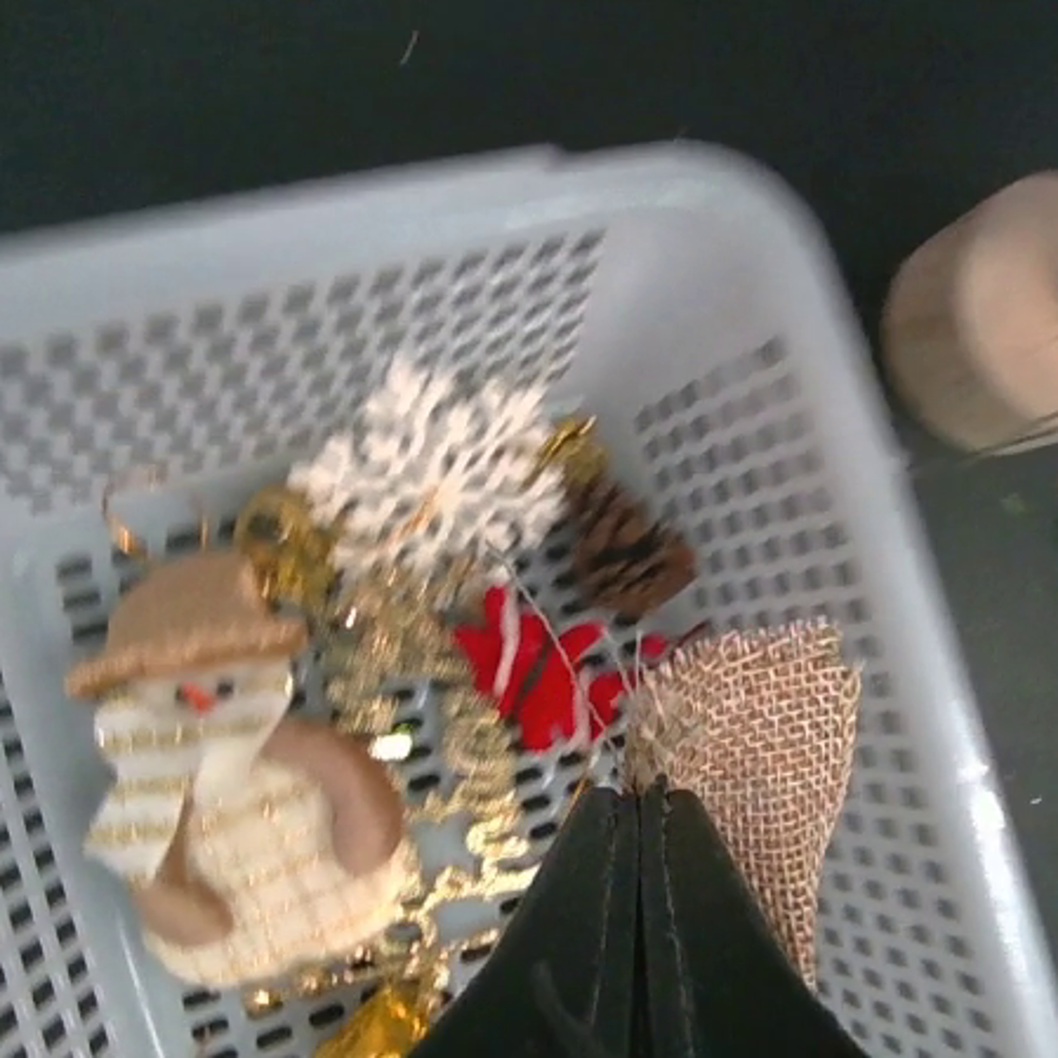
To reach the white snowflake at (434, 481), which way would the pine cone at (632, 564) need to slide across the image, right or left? left
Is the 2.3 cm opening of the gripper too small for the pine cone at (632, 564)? yes
